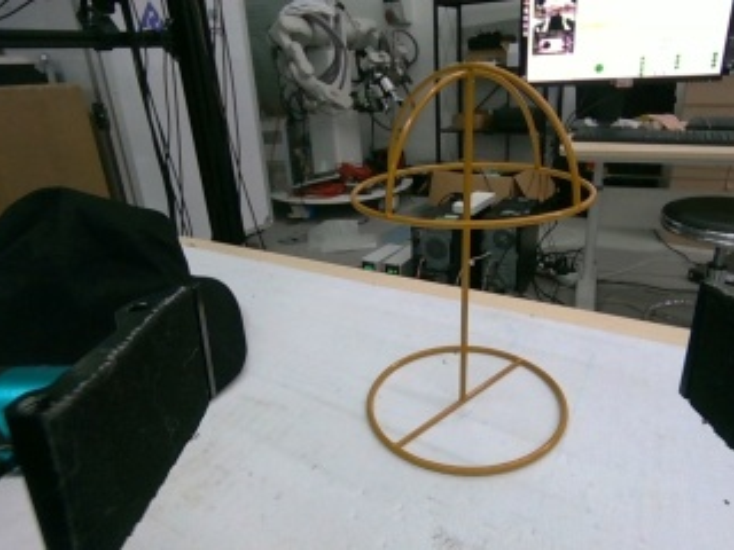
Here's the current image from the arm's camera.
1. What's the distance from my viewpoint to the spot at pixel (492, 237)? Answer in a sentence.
In camera coordinates, the spot at pixel (492, 237) has a depth of 1.82 m.
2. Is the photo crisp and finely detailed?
No, it's a bit soft and grainy.
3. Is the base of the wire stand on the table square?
No, it's round.
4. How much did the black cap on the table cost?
I can't tell the cap's price from a photo.
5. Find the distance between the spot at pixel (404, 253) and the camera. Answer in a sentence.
The camera sees the spot at pixel (404, 253) at a depth of 2.02 m.
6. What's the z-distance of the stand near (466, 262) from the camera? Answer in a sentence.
From the lens, the stand near (466, 262) is about 0.35 m away.
